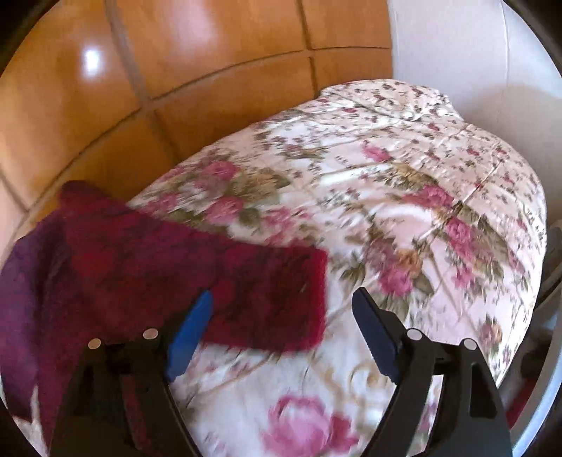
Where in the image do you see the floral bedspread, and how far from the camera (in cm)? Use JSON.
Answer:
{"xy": [404, 183], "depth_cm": 24.8}

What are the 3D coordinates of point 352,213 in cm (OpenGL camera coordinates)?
(8.1, 2.4, -23.5)

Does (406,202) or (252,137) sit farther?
(252,137)

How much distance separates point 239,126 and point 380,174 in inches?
13.34

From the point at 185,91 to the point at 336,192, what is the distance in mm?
356

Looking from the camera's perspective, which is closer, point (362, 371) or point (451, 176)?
point (362, 371)

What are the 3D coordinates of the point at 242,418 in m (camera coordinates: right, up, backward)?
(-0.030, -0.143, -0.120)

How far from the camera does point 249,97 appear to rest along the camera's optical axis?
1.351 feet

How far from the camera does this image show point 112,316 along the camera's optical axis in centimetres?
17.0

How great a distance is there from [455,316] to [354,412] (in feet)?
0.388

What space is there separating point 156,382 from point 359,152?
35.3 cm

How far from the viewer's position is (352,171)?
11.02 inches

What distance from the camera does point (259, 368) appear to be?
0.484 ft

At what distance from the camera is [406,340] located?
6.5 cm

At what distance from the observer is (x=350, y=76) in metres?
0.492

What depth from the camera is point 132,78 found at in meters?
0.249

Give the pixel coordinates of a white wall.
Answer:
(457, 53)

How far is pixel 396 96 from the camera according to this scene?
36.5 centimetres

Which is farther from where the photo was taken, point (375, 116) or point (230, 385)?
point (375, 116)
